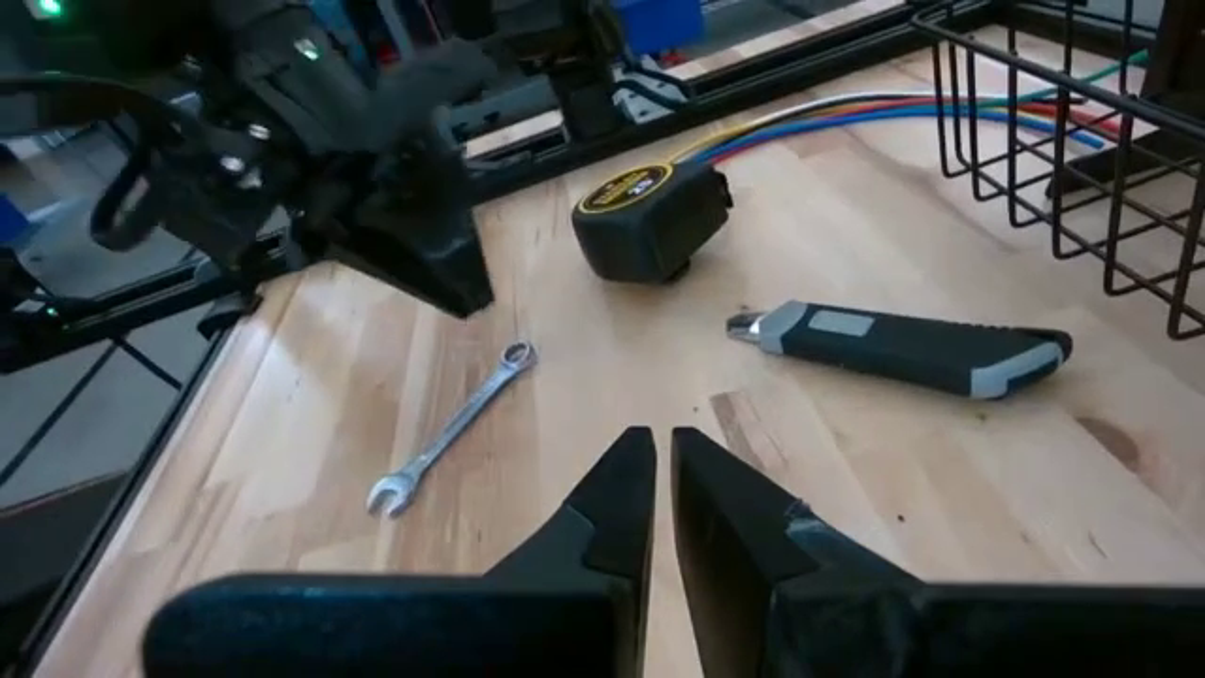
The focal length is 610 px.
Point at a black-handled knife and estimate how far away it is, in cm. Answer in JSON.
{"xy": [912, 349], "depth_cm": 26.5}
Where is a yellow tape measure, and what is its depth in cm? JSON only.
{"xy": [648, 215], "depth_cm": 34.4}
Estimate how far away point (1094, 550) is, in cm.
20.3
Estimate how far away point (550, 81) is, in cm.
53.1
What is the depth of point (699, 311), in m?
0.358
